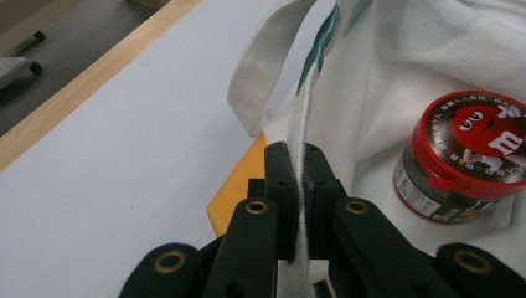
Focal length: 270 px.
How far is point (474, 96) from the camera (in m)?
0.160
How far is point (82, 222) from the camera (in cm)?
25.1
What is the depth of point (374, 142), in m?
0.214
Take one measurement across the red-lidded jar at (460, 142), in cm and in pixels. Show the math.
True size ≈ 8.6 cm
Endpoints: (460, 92), (460, 222)
Size in the image = 222 - 92 = 130 px
